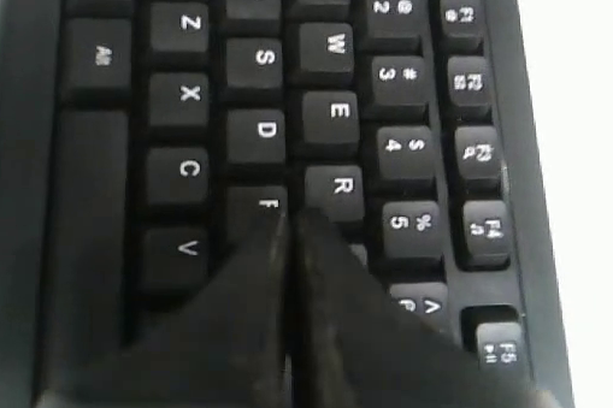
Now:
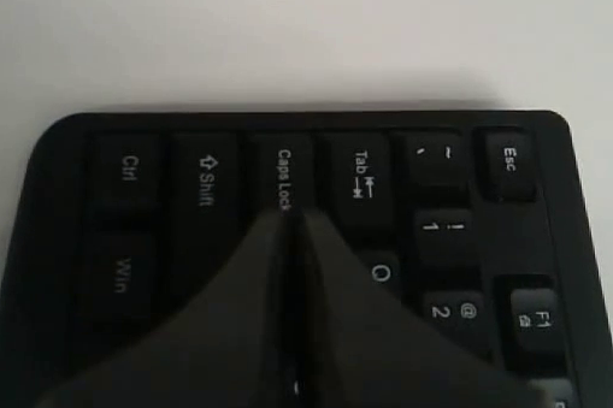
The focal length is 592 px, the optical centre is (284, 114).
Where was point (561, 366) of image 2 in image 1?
[481, 49]
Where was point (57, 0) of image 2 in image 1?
out of view
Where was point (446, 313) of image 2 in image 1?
[386, 6]
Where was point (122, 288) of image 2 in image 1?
out of view
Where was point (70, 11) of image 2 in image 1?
out of view
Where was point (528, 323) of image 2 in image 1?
[455, 16]
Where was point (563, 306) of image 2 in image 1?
[485, 7]
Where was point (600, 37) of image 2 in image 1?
out of view
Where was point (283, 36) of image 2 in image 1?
out of view
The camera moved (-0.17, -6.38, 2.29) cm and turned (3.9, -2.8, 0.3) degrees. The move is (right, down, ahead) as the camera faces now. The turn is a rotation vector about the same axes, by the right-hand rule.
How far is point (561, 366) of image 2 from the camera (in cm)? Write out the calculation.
Match in image 1: (481, 49)
Lens distortion: small
With the camera's turn undone = (481, 49) rotated by (-3.9, 2.8, -0.3) degrees = (512, 88)
Parallax in y = 88 - 366 = -278 px
Pixels from centre = 88 - 114 = -26 px
Depth = (focal length * move down - pixels from centre * move ahead) / parallax = (592 * (-6.38) - (-26) * 2.29) / (-278) = (-3776.96 - (-59.54)) / (-278) = -3717.42 / (-278) = 13.4 cm
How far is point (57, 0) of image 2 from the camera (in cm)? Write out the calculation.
Match in image 1: out of view, so can't triangulate
Estimated depth: about 17.6 cm
